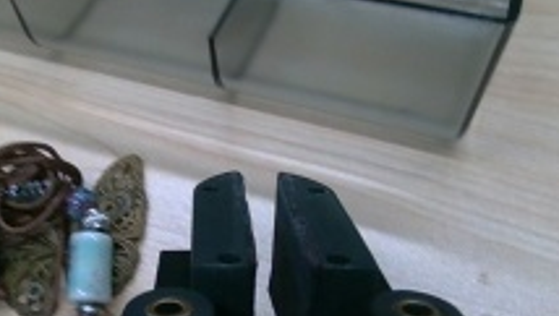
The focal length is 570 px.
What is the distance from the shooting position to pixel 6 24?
0.165m

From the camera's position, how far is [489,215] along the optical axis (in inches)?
5.41

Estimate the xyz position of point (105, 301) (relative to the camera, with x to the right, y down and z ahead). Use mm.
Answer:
(-37, 31, 116)

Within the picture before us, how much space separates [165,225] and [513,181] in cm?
8.4

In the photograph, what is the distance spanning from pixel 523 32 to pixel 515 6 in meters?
0.068

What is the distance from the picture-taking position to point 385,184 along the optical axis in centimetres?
14.3

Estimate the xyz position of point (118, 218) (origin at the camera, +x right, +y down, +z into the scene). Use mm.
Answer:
(-39, 14, 133)

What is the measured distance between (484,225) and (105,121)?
101 mm

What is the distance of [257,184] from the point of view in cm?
14.4

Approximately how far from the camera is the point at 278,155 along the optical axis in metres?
0.149

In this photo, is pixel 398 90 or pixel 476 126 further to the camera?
pixel 476 126

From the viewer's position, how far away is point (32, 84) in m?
0.166

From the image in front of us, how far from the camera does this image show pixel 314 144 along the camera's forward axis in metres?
0.151

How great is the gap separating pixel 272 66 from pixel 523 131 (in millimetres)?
66

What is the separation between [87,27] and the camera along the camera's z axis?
150mm

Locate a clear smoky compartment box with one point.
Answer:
(364, 56)

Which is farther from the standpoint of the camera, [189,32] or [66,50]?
[66,50]

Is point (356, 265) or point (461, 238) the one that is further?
point (461, 238)
